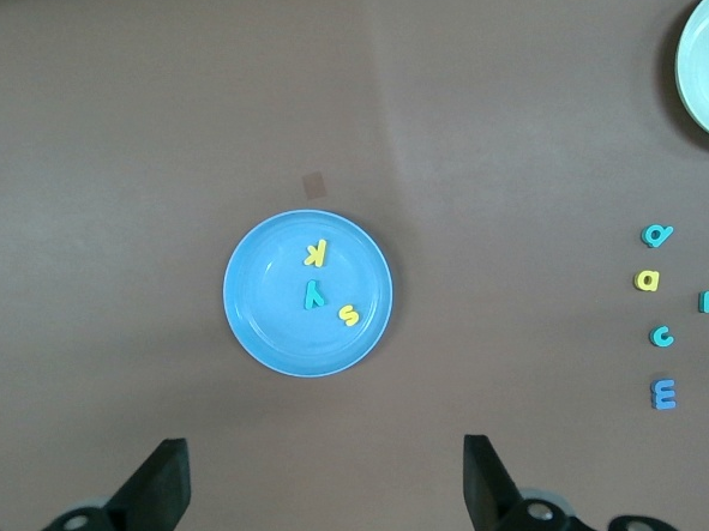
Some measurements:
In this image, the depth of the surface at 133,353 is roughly 578 millimetres.
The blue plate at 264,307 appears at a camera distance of 564 millimetres.
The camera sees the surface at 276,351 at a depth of 563 millimetres.
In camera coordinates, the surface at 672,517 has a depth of 581 millimetres.
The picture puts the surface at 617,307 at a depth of 563 millimetres.
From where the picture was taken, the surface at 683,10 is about 539 millimetres away.
